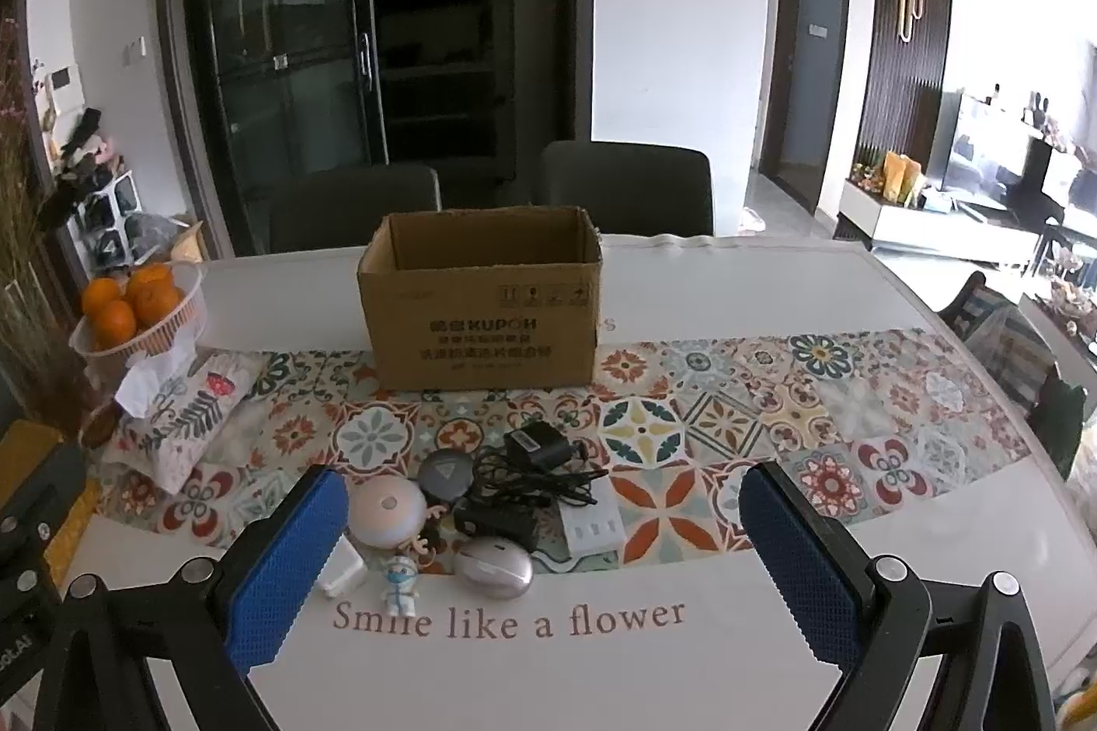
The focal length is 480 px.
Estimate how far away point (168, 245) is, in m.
1.425
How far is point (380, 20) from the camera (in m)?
1.377
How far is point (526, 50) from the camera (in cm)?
150.6
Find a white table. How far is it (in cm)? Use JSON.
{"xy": [535, 714], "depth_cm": 25.4}
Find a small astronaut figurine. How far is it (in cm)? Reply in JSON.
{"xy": [401, 583], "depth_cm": 31.9}
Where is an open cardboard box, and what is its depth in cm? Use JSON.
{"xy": [481, 310], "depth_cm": 44.1}
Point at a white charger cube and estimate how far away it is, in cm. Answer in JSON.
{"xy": [341, 570], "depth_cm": 31.5}
